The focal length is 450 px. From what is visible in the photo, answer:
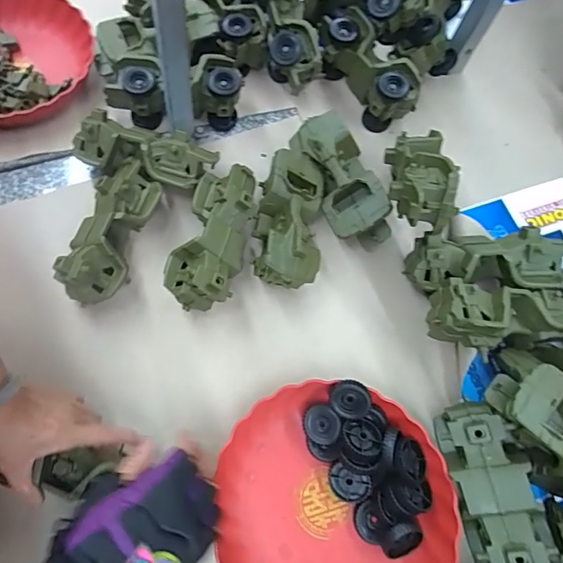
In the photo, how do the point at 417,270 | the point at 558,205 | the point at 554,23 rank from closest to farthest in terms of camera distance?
the point at 417,270, the point at 558,205, the point at 554,23

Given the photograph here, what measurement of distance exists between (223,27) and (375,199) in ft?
1.11

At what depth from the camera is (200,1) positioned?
2.213 feet

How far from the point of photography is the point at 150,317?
560 millimetres

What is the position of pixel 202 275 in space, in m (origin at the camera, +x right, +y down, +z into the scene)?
(-0.089, -0.007, 0.500)

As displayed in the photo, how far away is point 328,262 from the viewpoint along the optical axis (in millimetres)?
612

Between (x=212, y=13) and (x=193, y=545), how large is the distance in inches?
26.96

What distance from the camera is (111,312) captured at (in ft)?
1.84

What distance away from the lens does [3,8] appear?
0.68 metres

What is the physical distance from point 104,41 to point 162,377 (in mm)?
486

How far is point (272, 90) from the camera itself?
0.71 meters

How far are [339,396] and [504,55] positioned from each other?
66.9 centimetres

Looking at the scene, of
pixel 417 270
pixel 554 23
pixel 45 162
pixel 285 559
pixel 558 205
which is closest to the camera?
pixel 285 559

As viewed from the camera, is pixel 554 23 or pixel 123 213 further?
pixel 554 23

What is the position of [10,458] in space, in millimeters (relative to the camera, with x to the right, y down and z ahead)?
(-243, 159, 384)

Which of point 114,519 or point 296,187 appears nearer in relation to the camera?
point 114,519

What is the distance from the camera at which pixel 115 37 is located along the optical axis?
628mm

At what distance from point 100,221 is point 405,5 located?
49.8 cm

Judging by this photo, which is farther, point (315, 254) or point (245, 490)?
point (315, 254)

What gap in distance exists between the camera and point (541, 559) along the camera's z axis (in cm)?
44.8

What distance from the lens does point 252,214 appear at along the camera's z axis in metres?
0.57

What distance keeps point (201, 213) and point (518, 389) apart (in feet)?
1.26

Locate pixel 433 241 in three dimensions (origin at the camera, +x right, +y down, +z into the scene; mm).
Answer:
(180, -48, 564)
